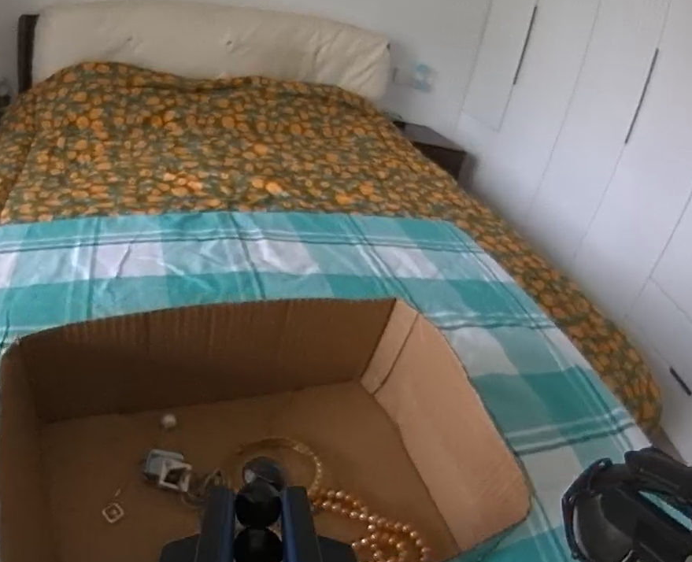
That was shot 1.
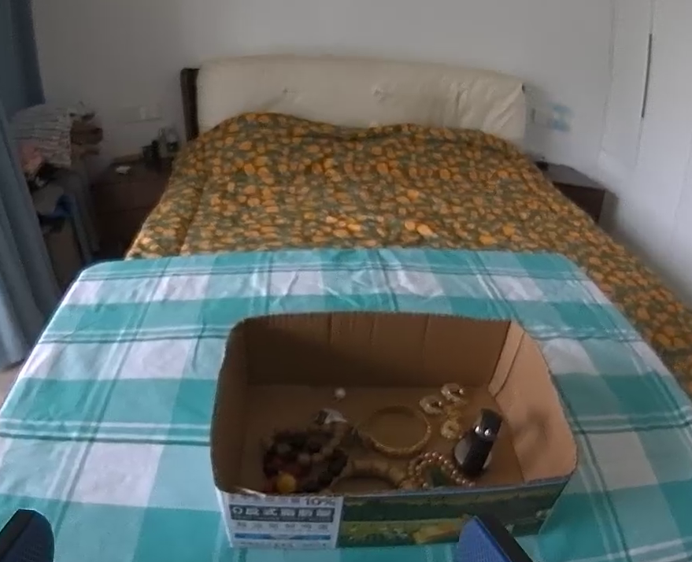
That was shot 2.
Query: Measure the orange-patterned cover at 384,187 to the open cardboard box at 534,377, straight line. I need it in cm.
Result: approx 160.0 cm
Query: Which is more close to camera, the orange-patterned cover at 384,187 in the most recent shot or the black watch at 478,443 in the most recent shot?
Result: The black watch is closest.
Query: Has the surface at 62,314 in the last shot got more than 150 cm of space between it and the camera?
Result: No.
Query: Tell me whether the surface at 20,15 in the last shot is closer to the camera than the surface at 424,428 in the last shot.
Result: No.
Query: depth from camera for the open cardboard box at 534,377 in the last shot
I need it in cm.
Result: 44.6 cm from the camera.
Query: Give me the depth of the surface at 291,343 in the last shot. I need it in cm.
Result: Around 48.5 cm.
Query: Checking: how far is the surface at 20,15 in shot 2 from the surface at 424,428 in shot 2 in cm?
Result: About 268.8 cm apart.
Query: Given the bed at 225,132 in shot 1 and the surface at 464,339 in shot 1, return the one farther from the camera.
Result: I think the bed at 225,132 in shot 1.
